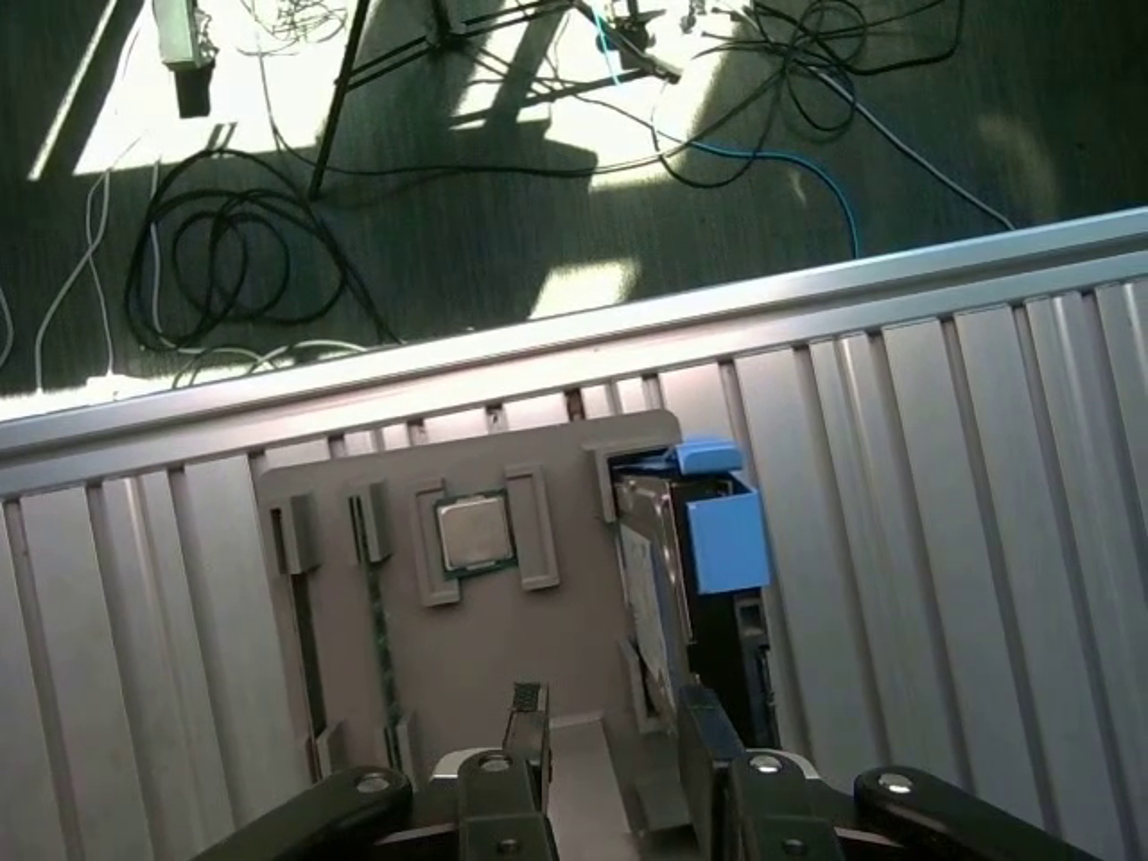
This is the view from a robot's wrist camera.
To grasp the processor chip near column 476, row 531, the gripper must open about 3.2 cm.
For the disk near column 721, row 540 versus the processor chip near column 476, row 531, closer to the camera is the disk.
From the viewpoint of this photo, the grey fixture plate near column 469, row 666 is 34.3 cm away.
